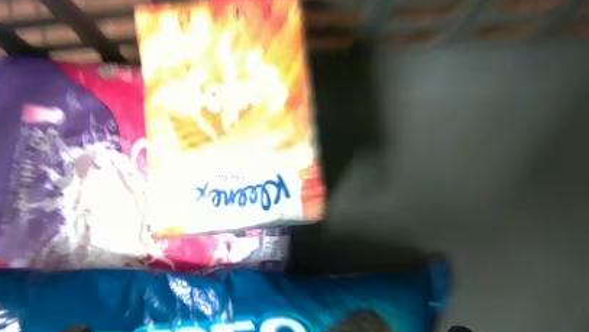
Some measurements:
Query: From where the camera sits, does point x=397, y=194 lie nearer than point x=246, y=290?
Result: No.
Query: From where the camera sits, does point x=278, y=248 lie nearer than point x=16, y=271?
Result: No.
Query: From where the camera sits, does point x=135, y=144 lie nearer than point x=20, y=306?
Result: No.
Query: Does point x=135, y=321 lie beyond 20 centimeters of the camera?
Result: No.
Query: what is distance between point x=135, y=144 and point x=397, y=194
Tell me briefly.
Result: approx 11.9 centimeters
